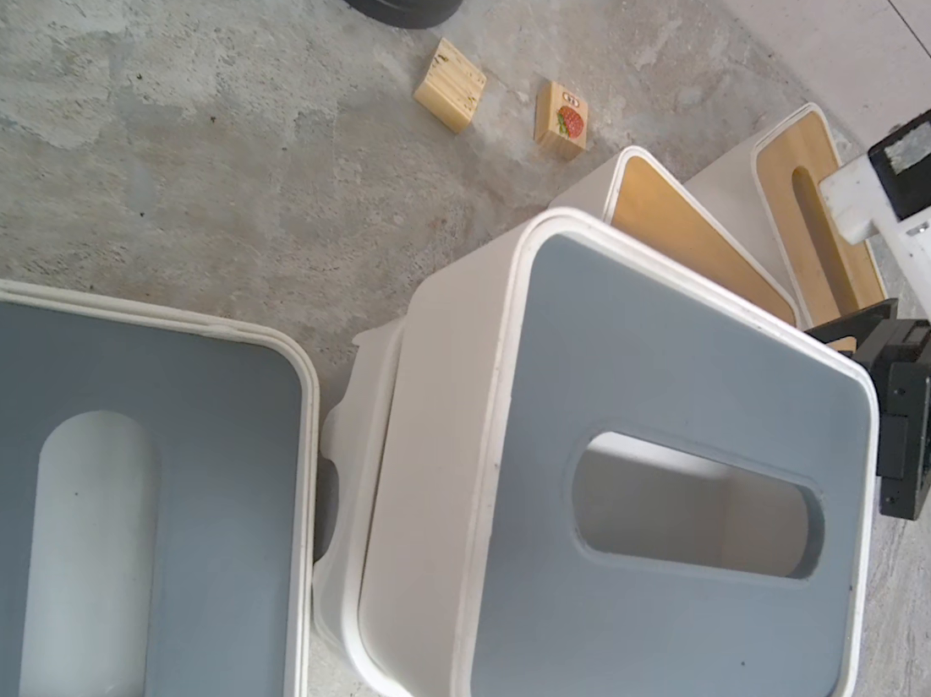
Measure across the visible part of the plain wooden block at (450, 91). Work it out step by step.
True size ≈ 3.2 cm
Edge pixels: (438, 117), (466, 58)
Apparent size = √((466 − 438)² + (117 − 58)²) = 65 px
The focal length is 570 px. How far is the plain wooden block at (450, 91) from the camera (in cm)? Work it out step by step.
Distance from the camera = focal length × true size / apparent size = 570 × 3.2 / 65 = 28.1 cm
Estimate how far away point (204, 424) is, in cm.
18.0
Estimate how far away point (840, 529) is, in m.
0.204
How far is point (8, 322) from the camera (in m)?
0.153
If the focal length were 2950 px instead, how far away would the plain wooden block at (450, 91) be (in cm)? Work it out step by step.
Distance from the camera = focal length × true size / apparent size = 2950 × 3.2 / 65 = 145.2 cm
